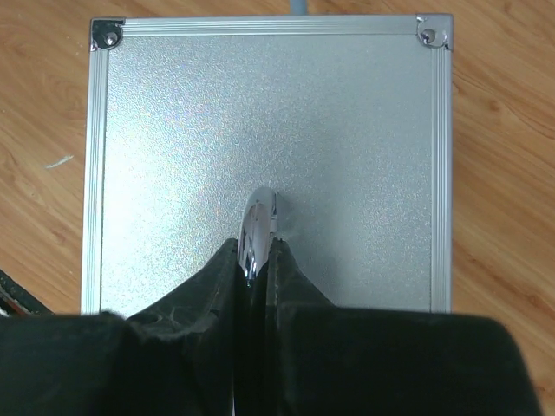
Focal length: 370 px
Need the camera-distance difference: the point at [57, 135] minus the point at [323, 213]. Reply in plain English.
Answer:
The range offset of the point at [57, 135] beyond the point at [323, 213] is 17.8 centimetres.
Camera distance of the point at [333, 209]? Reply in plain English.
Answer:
The camera is separated from the point at [333, 209] by 15.3 centimetres.
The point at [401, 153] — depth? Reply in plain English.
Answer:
The estimated depth of the point at [401, 153] from the camera is 15.3 centimetres.
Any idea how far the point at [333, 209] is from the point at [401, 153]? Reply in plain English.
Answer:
The straight-line distance between the point at [333, 209] and the point at [401, 153] is 3.6 centimetres.
